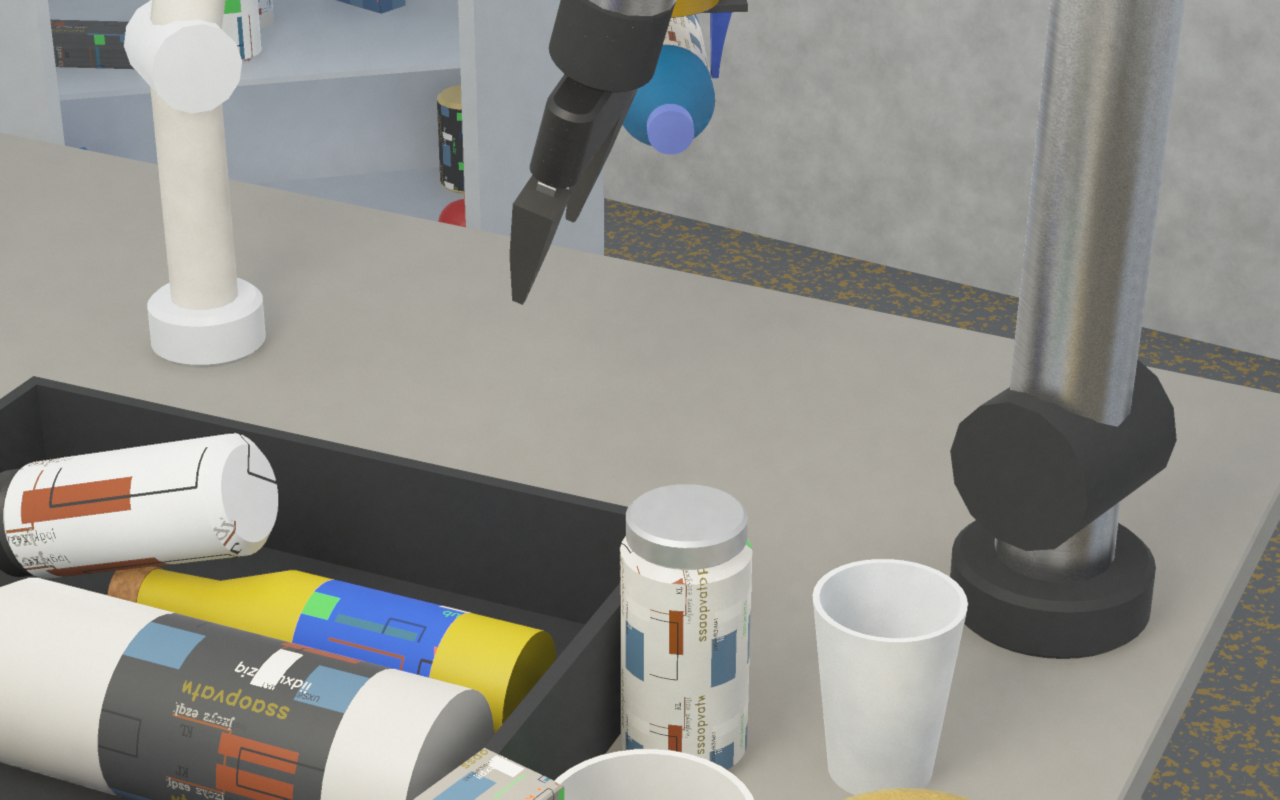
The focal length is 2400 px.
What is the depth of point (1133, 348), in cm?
118.8
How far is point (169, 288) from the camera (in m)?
1.552
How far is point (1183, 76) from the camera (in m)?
3.369
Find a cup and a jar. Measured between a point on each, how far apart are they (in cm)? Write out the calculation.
Cup: pixel (885, 676), depth ~ 108.9 cm
Jar: pixel (137, 508), depth ~ 116.9 cm
Gap in the image plane ~ 36.3 cm
Depth gap = 116.9 - 108.9 = 8.0 cm
Straight-line distance = sqrt(gap in the image plane**2 + depth gap**2) = sqrt(36.3**2 + 8.0**2) = 37.2 cm
